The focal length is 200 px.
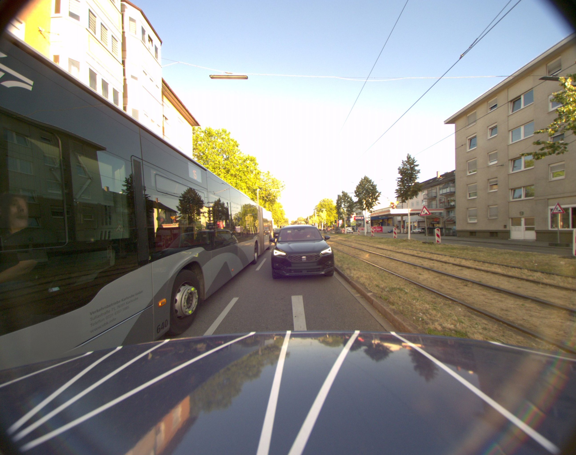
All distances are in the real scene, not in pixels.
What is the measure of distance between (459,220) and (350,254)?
70.2 ft

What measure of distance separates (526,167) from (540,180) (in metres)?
3.58

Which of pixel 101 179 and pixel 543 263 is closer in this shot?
pixel 101 179

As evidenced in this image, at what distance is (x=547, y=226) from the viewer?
1612 cm

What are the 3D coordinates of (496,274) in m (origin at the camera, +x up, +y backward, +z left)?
(-1.41, -6.43, -6.59)

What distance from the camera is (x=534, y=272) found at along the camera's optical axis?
21.8 ft

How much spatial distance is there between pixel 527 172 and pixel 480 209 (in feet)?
16.6

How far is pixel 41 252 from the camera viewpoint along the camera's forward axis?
4.37ft

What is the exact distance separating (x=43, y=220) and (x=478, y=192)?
99.6 feet

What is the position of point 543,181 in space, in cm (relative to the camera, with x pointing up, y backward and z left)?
(390, -1624, -2043)

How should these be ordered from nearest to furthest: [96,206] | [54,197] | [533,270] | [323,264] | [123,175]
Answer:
[54,197] < [96,206] < [123,175] < [323,264] < [533,270]

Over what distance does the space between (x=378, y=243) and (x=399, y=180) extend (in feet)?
19.0

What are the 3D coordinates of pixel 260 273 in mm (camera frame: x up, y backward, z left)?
(-1643, -7671, 1092)

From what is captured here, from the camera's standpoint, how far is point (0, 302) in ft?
4.06

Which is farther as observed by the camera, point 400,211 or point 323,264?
point 400,211

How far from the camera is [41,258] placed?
4.41ft

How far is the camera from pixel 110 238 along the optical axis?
5.99ft

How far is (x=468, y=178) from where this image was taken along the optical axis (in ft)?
75.5

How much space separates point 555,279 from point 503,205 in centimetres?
1904

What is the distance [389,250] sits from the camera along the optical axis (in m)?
13.0

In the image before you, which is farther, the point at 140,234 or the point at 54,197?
the point at 140,234

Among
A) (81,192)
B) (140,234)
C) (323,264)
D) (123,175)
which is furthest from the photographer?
(323,264)

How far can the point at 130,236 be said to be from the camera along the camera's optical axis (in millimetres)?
2045
